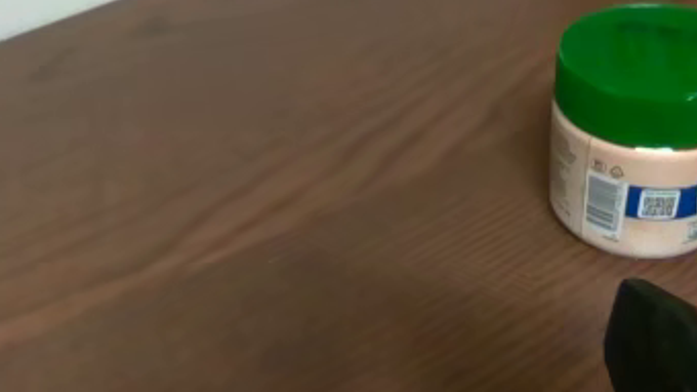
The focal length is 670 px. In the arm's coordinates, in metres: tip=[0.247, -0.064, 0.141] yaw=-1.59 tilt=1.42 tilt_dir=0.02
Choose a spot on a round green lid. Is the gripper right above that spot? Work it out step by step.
Round green lid: at (652, 58)
Spot straight below the gripper: below the image
Error right in the image ≈ 0.128 m
Error up in the image ≈ 0.151 m
Image right, in the arm's axes = (cos(yaw), sin(yaw)) = (cos(-1.59), sin(-1.59)) = (-0.019, -1.000)
Image up, in the arm's axes = (-sin(yaw), cos(yaw)) = (1.000, -0.019)
Move = error right * image right + error up * image up = 0.128 * (-0.019, -1.000) + 0.151 * (1.000, -0.019) = (0.149, -0.131) m
Goal = tip + move = (0.247, -0.064) + (0.149, -0.131) = (0.396, -0.195) m
Length of the move = sqrt(0.149^2 + (-0.131)^2) = 0.198 m
Lined up (within 0.02 m)? 0.198 >= 0.02, so no
